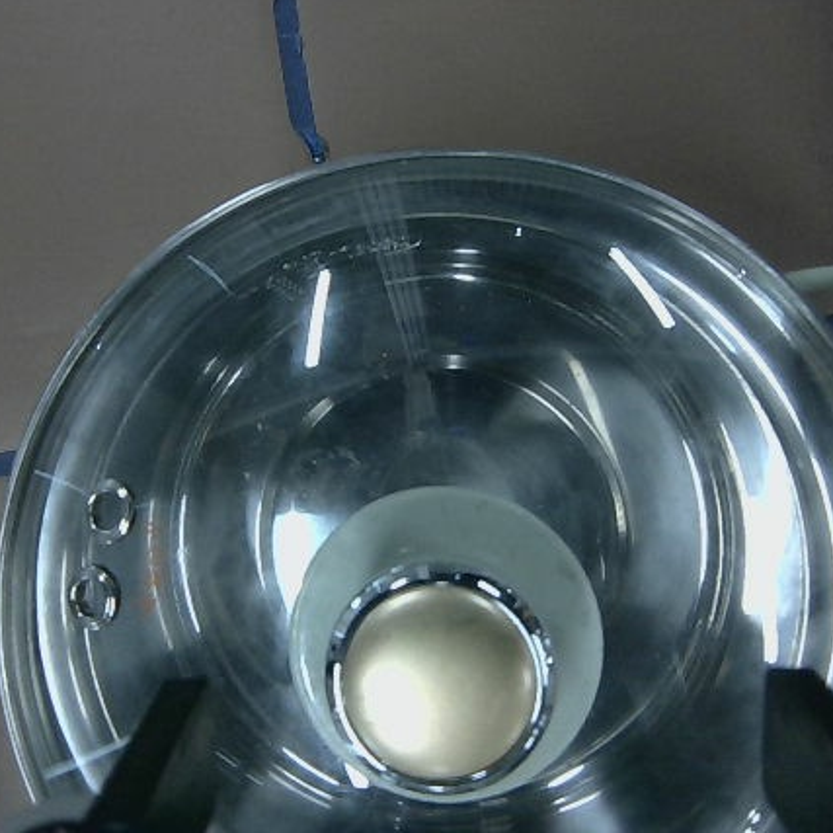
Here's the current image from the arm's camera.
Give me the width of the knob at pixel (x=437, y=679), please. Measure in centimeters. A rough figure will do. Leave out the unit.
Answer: 4
